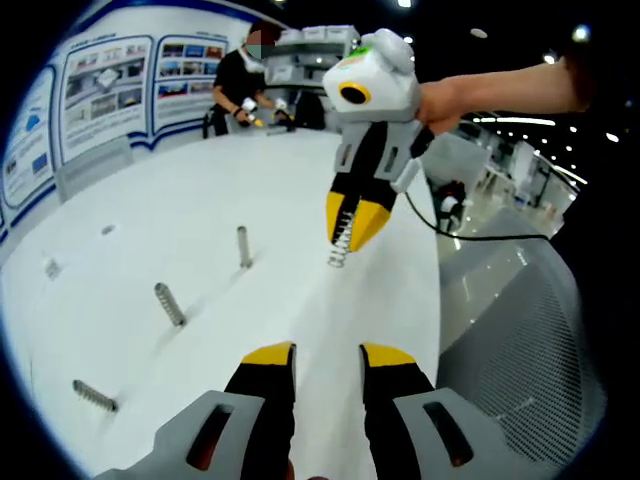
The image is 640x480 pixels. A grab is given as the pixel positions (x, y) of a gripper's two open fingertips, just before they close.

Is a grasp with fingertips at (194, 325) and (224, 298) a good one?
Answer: No

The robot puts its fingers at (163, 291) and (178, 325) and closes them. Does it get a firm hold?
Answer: Yes

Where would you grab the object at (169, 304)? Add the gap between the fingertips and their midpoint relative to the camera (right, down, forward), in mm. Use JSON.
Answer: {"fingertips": [[162, 316], [179, 298]], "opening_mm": 28, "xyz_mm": [-152, 62, 165]}

